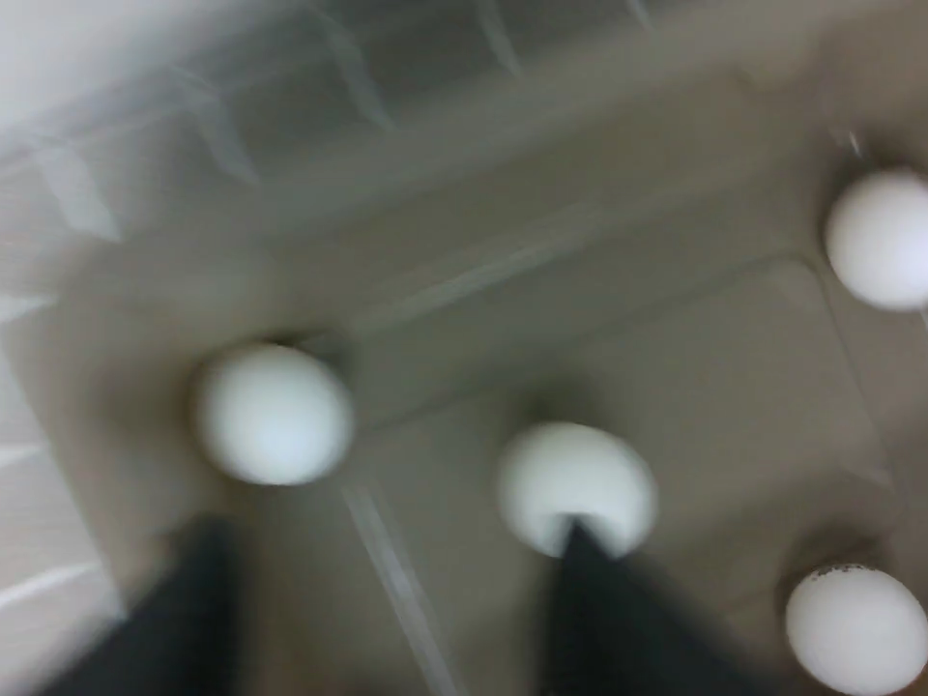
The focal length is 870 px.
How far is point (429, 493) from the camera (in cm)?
28.1
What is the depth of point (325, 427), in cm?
25.1
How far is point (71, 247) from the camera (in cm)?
27.0
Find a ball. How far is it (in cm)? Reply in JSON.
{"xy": [274, 417], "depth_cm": 24.2}
